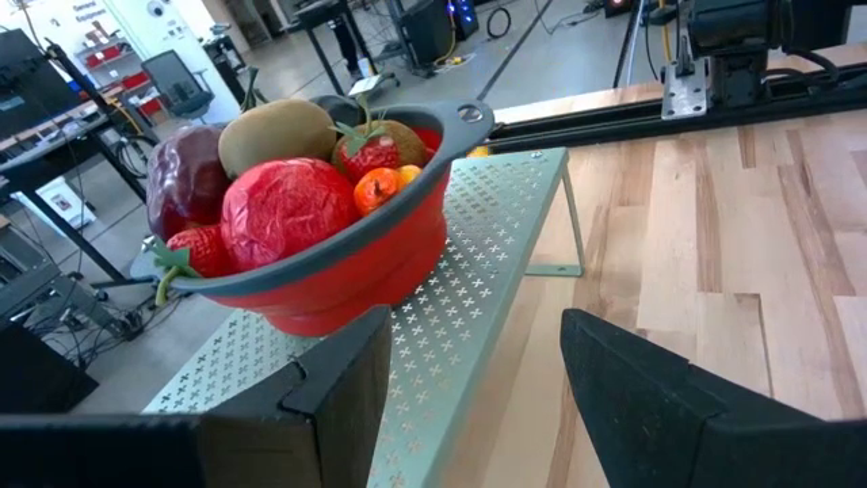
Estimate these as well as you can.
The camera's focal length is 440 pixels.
### Looking at the wrist camera feed, what's the up/down separation between the kiwi located at <281, 130> and the gripper's pointing line?
up by 3.3 cm

### Looking at the wrist camera feed, what's the up/down separation between the crinkled red ball located at <287, 201> and the gripper's pointing line?
up by 0.4 cm

### how much further does the gripper need to advance to be level with the red bowl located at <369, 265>
11.4 cm

### How far past the fingertips, in the pointing direction, is the green stem located at <172, 273>?
10.5 cm

### What is the lateral distance, with direction, from the gripper tips to the kiwi located at <281, 130>?
left by 9.9 cm

### Horizontal alignment with the green stem located at <172, 273> requires moving which way, left or right?
left

### How much do the fingers need to go left or right to get in line with the crinkled red ball located at <287, 201>?
left by 8.4 cm

